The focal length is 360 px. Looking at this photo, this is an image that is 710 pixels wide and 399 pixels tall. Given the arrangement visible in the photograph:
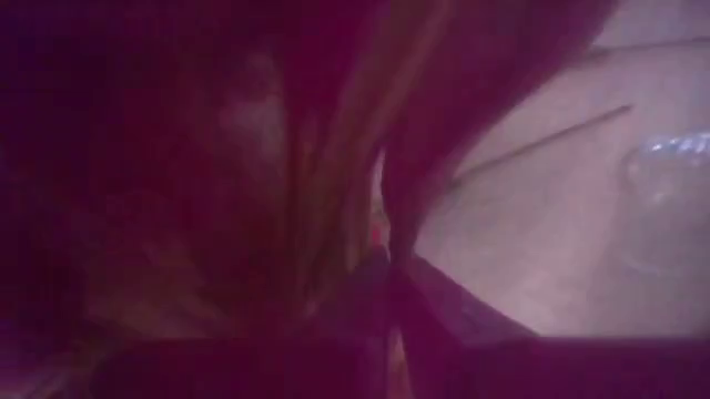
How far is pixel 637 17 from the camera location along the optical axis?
465mm

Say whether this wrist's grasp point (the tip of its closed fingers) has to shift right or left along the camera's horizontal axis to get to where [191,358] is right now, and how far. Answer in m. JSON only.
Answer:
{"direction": "left", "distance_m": 0.027}

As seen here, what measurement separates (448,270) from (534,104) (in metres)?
0.238

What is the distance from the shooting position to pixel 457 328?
6.0 centimetres

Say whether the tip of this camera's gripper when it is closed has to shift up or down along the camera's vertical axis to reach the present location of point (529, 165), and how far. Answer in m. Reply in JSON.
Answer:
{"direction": "up", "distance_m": 0.057}

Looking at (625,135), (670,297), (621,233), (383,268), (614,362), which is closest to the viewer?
(614,362)

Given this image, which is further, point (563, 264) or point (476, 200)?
point (476, 200)

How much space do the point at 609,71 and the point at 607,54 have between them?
3.7 centimetres

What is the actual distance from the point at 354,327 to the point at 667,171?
368 mm

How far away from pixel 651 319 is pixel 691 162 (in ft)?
0.527

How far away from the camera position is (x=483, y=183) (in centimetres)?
36.3

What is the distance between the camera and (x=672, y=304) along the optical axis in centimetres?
23.9

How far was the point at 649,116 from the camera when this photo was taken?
13.82 inches

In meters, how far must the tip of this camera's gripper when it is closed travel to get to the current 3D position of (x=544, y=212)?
0.261

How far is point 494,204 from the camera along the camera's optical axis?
342mm

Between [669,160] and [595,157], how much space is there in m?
0.056

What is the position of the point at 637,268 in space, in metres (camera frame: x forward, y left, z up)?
(0.262, -0.205, -0.048)

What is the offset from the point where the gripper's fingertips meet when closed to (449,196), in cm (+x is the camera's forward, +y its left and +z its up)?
(25.6, -8.3, 2.6)

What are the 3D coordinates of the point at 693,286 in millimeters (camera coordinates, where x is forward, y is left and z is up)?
(243, -229, -57)

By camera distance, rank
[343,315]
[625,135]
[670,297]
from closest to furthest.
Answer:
[343,315] < [670,297] < [625,135]

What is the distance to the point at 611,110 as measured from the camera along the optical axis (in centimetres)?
37.2

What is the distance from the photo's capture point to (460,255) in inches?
12.43

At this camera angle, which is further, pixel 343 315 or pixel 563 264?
pixel 563 264

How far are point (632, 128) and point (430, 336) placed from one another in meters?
0.394

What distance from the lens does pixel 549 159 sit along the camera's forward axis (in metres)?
0.357

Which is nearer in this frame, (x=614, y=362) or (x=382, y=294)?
(x=614, y=362)

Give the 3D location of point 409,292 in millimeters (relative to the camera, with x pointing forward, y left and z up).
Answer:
(81, -12, -20)
